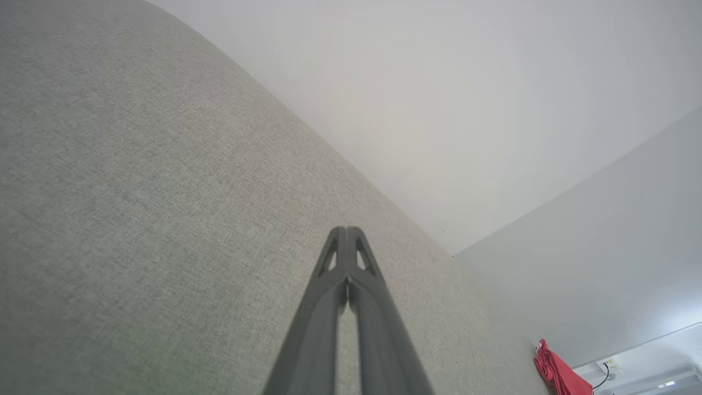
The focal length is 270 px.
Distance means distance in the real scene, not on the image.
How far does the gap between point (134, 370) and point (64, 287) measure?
2.07 inches

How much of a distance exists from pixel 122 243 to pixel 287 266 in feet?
0.352

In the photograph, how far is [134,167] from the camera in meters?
0.183

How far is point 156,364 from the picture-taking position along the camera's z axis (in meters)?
0.130

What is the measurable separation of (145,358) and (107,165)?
123mm

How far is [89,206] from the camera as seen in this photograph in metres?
0.151

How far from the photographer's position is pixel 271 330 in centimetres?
17.6

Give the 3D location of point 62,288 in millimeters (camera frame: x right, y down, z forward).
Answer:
(-139, 48, 122)

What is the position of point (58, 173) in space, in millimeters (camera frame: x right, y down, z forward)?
(-171, -9, 150)

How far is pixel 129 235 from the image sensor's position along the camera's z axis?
6.13 inches

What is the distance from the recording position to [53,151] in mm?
155

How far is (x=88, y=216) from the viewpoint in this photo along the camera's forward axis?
147 mm

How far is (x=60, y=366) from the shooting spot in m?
0.106

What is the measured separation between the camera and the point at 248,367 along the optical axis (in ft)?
0.510

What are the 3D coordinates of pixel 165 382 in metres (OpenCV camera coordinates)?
(-0.092, 0.097, 0.129)
